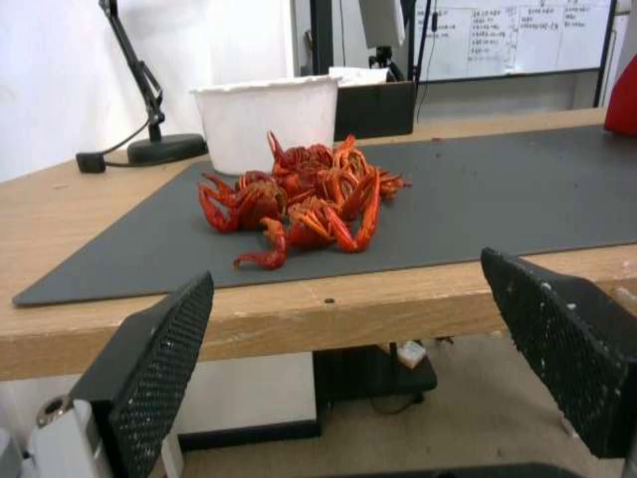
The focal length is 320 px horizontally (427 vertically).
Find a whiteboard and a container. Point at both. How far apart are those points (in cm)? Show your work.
Whiteboard: at (485, 37), depth ≈ 232.7 cm
Container: at (295, 108), depth ≈ 41.1 cm
Offset across the image ≈ 158.8 cm
Depth offset = 232.7 − 41.1 = 191.6 cm
Straight-line distance = √(offset across the image² + depth offset²) = √(158.8² + 191.6²) = 248.9 cm
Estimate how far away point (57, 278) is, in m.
0.230
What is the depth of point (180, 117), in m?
0.789
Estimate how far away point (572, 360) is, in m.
0.077
